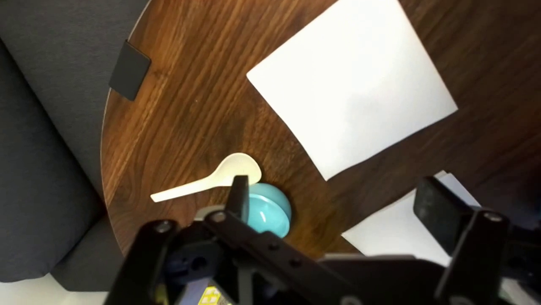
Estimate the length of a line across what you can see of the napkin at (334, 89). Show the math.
Real size ≈ 12.2 cm
Endpoints: (282, 119), (420, 42)
Size in pixels = √((420 − 282)² + (119 − 42)²) = 158 px
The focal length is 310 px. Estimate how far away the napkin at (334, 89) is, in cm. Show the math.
Distance from the camera = focal length × real size ÷ size in pixels = 310 × 12.2 ÷ 158 = 23.9 cm
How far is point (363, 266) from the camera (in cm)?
9.2
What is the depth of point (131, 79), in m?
0.287
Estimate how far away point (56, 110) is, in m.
1.143
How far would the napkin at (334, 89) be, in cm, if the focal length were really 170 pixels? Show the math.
Distance from the camera = focal length × real size ÷ size in pixels = 170 × 12.2 ÷ 158 = 13.1 cm
